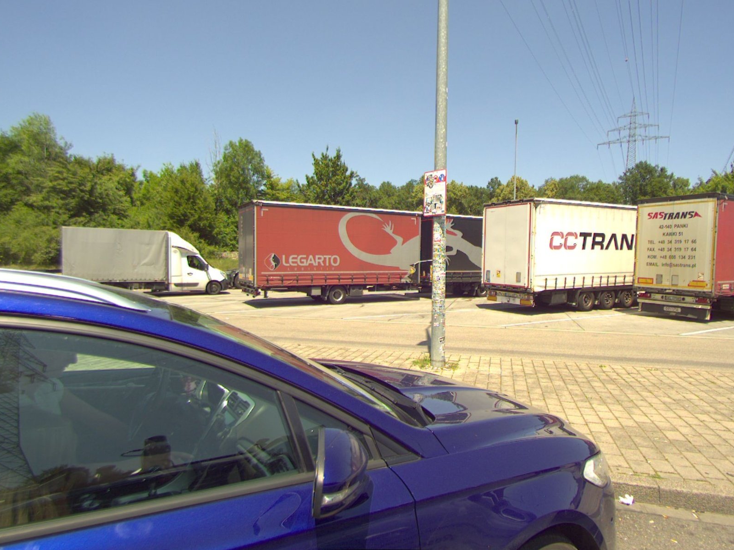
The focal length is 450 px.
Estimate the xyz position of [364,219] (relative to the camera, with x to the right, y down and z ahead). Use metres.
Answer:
(-0.10, -2.34, 19.69)

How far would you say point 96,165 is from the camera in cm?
4506

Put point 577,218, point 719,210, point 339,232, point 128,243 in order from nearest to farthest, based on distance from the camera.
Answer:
point 719,210
point 577,218
point 339,232
point 128,243

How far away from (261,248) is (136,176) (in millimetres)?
36787

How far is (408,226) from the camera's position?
20.8 m

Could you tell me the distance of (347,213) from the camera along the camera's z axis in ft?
63.2

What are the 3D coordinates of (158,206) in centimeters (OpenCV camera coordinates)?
(-1770, -554, 3886)

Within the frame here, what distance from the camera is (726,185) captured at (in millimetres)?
36049

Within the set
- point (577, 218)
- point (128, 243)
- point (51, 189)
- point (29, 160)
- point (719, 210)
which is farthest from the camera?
point (29, 160)

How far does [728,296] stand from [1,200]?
51.0 m

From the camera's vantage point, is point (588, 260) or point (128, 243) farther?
point (128, 243)

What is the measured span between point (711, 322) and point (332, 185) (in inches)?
1358

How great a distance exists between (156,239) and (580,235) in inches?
750

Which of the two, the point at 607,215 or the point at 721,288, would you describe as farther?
the point at 607,215

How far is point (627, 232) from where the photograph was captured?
60.0 ft

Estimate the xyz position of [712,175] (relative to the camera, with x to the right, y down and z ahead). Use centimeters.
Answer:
(3082, -857, 3953)

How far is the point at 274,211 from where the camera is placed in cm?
1774

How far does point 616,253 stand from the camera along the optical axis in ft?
59.3

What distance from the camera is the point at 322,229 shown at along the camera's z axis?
18.8m

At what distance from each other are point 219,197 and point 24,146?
643 inches

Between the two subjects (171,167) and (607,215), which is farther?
(171,167)

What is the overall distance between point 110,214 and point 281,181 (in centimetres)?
1464

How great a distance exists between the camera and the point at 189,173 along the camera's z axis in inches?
1493
